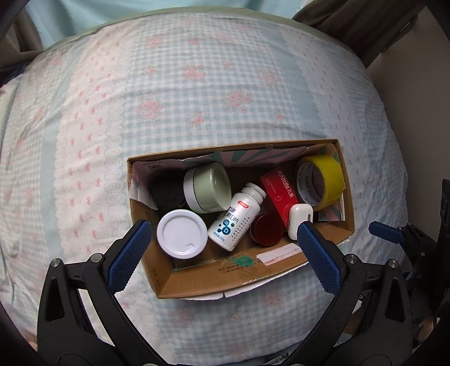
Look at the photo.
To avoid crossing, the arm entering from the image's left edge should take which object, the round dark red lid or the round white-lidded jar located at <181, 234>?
the round white-lidded jar
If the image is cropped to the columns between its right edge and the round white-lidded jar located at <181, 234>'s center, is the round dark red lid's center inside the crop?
yes
